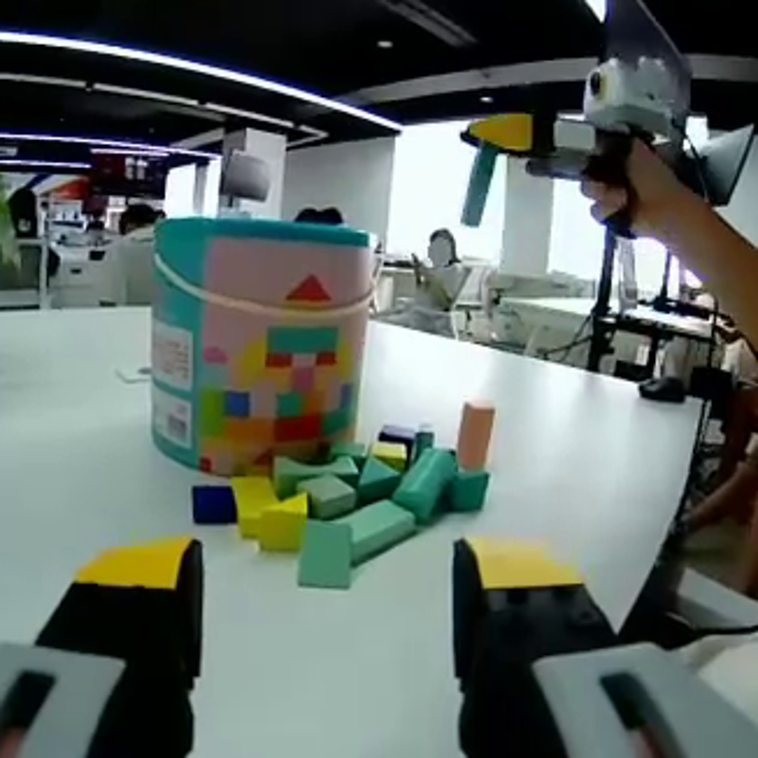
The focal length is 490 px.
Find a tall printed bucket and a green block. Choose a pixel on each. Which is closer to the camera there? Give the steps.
Tall printed bucket: pixel (261, 305), depth: about 35.3 cm
Green block: pixel (333, 498), depth: about 30.5 cm
Compare the depths: 30.5 < 35.3
Closer: green block
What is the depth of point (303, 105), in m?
5.676
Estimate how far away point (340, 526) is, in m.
0.278
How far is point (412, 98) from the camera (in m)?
5.277
